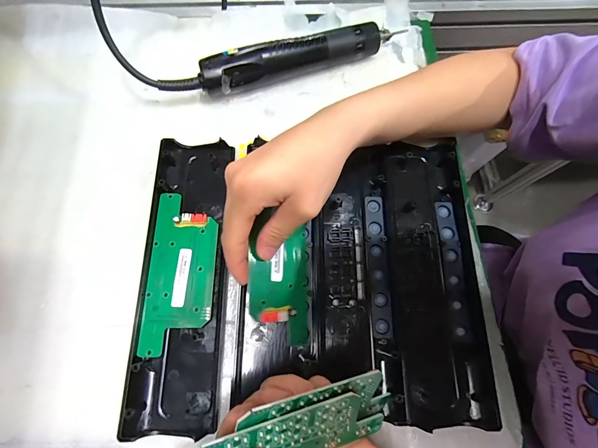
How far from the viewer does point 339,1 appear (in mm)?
387

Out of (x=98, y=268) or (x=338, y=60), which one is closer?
(x=98, y=268)

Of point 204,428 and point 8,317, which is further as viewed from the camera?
point 8,317

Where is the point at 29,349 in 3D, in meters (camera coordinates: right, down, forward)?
(-0.226, 0.105, 0.256)

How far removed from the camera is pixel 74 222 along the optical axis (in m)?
0.286

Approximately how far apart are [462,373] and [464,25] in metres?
0.430

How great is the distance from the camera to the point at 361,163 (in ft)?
0.995

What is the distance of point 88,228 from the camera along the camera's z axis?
0.284m

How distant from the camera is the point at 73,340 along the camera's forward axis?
0.258 metres

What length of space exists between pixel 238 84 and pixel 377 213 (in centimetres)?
19.0

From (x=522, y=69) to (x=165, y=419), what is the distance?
0.410m

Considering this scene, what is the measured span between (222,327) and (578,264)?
0.273m

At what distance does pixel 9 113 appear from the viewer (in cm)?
30.3

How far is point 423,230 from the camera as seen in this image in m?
0.288

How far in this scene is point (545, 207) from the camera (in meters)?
1.139

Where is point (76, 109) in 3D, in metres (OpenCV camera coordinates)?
(-0.231, -0.119, 0.316)

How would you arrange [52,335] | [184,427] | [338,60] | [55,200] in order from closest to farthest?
[184,427] → [52,335] → [55,200] → [338,60]

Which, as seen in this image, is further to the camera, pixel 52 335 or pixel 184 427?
pixel 52 335

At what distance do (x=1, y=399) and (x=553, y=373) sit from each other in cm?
43.0

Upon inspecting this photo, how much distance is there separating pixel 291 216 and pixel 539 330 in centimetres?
22.3

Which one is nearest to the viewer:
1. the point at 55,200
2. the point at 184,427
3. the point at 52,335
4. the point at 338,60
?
the point at 184,427

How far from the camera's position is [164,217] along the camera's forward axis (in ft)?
0.898

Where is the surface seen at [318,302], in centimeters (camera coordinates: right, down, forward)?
(1.7, 6.9, 26.6)
